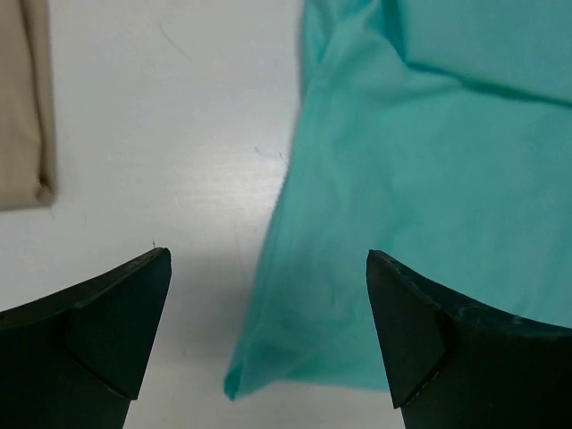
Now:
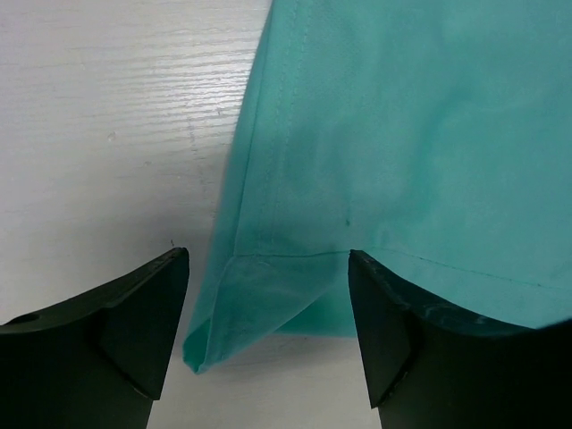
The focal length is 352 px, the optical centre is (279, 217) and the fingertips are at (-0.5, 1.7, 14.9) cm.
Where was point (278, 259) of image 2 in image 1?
[289, 325]
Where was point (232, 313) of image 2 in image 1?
[257, 357]
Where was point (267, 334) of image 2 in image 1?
[283, 377]
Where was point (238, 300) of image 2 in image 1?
[261, 350]
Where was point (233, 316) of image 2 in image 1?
[258, 360]
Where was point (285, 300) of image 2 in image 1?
[293, 354]
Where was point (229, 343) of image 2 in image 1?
[255, 377]
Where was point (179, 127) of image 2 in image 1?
[230, 235]
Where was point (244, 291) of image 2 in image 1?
[265, 344]
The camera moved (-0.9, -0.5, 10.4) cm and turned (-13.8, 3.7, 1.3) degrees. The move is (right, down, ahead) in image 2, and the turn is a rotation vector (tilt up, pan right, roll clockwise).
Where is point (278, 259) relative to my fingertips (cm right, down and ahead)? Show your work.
Match in image 1: (289, 325)
Lens distortion: small, but the point shifts too little to triangulate reliably
Depth ≈ 17.8 cm
Right of the camera = (x - centre x) · depth / focal length = (278 - 279) · 17.8 / 352 = -0.1 cm
Down from the camera = (y - centre y) · depth / focal length = (259 - 217) · 17.8 / 352 = 2.1 cm
From the fingertips = (right, down, depth) - fingertips = (-0.1, 2.1, 17.8) - (-0.5, 1.7, 14.9) = (0.4, 0.4, 2.9) cm
If I closed now, would that point be between the fingertips? no
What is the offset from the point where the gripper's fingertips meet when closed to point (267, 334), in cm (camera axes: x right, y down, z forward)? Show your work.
Match in image 1: (283, 377)
Lens distortion: small
Without the rotation = (283, 377) rotated by (13.8, -3.7, -1.3) degrees = (263, 283)
Disparity in y = 283 - 334 = -51 px
Pixels from centre = 283 - 217 = 66 px
Depth = (focal length · move down - pixels from centre · move ahead) / disparity = (352 · (-0.5) - 66 · 10.4) / (-51) = (-176 - 686.4) / (-51) = -862.4 / (-51) = 16.9 cm
Right of the camera = (x - centre x) · depth / focal length = (267 - 279) · 16.9 / 352 = -0.6 cm
Down from the camera = (y - centre y) · depth / focal length = (334 - 217) · 16.9 / 352 = 5.6 cm
From the fingertips = (right, down, depth) - fingertips = (-0.6, 5.6, 16.9) - (-0.5, 1.7, 14.9) = (-0.1, 3.9, 2.0) cm
If I closed now, would that point be between the fingertips? no
